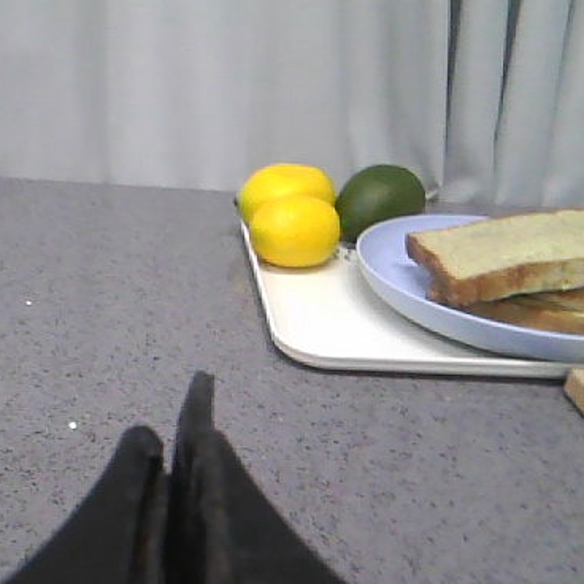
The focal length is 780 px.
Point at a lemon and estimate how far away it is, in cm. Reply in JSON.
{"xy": [295, 230], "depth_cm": 57.9}
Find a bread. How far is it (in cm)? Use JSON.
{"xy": [489, 259], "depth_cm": 51.1}
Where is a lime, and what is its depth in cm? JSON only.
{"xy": [380, 192], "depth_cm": 63.4}
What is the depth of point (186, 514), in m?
0.10
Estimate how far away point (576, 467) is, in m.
0.41
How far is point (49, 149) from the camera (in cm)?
76.4
